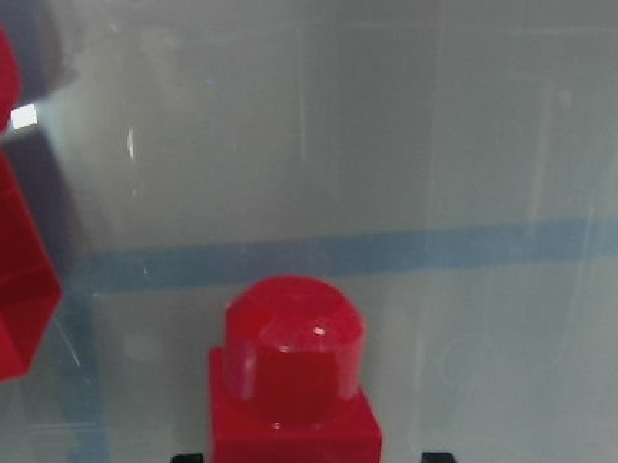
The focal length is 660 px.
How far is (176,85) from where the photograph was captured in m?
0.13

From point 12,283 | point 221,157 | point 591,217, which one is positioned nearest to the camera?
point 12,283

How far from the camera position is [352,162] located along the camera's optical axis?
14.1 cm

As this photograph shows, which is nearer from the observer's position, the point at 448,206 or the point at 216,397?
the point at 216,397

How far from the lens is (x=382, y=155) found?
0.465ft

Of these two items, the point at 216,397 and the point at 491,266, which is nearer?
the point at 216,397

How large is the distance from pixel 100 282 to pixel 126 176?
0.02 metres

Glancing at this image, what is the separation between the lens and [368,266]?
15.0cm

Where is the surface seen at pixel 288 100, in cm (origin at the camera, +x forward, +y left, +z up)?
(13.4, 0.4, 2.6)

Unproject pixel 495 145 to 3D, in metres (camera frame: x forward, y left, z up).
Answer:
(0.146, -0.040, 0.018)

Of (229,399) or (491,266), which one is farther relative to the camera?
(491,266)

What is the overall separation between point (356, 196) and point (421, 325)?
0.04 meters

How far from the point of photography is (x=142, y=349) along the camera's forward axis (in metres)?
0.15

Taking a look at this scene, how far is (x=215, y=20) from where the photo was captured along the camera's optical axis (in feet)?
0.41

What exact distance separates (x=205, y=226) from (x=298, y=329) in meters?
0.04

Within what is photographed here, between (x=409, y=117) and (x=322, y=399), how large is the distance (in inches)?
2.39

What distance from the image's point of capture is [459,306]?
158 mm

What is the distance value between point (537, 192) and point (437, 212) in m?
0.02

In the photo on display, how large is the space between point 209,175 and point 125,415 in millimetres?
62

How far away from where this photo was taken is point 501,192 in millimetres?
150

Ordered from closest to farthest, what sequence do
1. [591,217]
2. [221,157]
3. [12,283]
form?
[12,283] → [221,157] → [591,217]

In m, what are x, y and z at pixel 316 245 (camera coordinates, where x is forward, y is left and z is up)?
(0.146, -0.002, -0.003)

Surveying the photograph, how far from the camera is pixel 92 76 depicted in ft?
0.41
